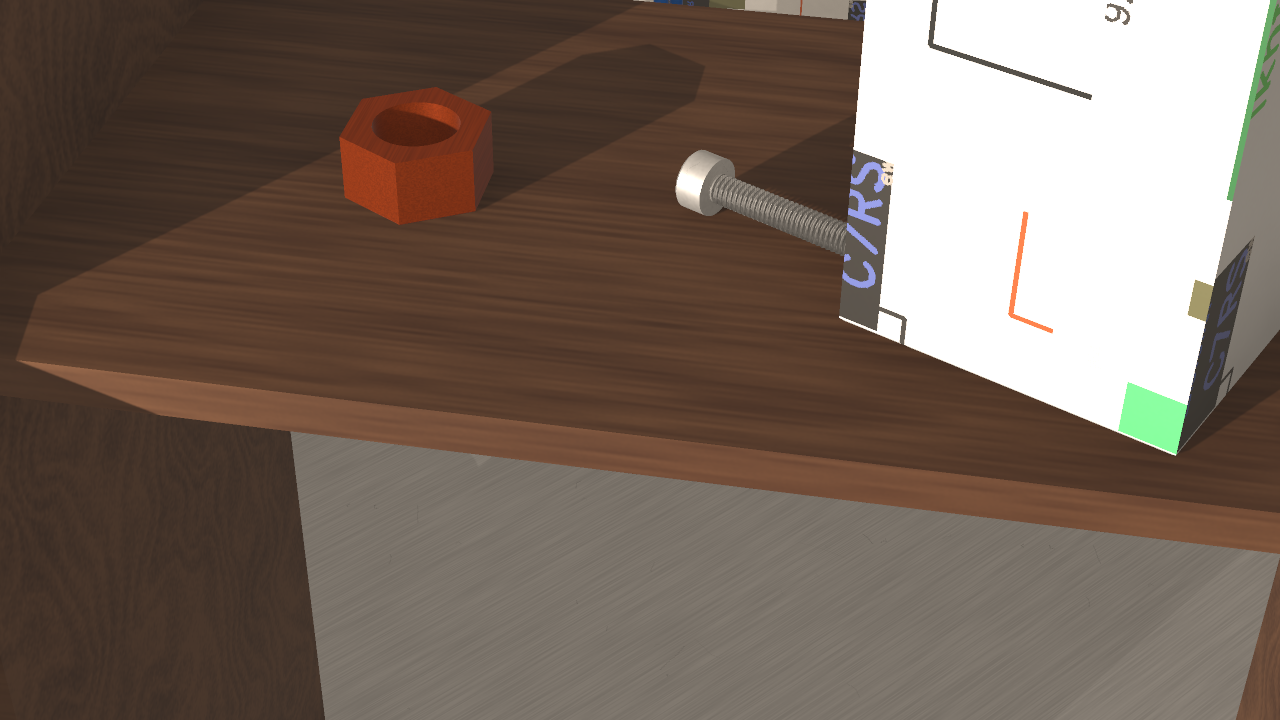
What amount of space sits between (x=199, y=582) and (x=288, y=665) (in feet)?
0.288

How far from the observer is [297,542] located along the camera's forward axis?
0.562 meters

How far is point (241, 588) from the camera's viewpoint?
1.700 ft

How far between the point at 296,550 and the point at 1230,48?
1.152ft

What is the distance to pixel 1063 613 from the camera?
68.2 cm

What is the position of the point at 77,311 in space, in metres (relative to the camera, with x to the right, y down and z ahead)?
(-0.099, -0.009, 0.347)

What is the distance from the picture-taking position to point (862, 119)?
32.2 cm

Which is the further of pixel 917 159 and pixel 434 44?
pixel 434 44

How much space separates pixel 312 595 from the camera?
0.685m

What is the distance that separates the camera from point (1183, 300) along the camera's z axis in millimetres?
302

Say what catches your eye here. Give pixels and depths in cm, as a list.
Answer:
- nut (417, 170): 36.5 cm

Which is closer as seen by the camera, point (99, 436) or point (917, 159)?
point (917, 159)

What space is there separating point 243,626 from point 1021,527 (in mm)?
312

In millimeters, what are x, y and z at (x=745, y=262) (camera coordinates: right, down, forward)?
(19, -18, 362)

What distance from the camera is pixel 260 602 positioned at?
535mm

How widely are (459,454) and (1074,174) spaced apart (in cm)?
47.0

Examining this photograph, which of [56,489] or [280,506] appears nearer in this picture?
[56,489]

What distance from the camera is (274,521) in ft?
1.769
